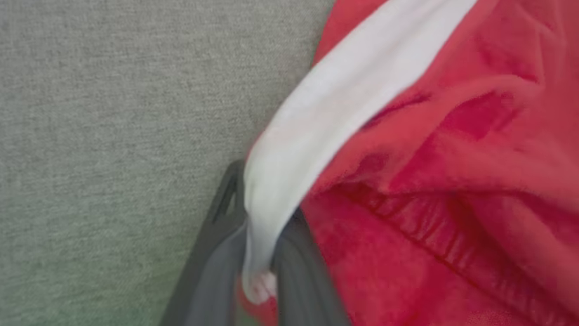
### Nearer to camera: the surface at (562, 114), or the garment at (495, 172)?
The garment at (495, 172) is nearer the lens.

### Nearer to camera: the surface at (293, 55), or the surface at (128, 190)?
The surface at (128, 190) is nearer the lens.

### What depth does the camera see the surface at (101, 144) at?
Approximately 104 millimetres.

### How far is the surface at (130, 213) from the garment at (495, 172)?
roughly 116 millimetres

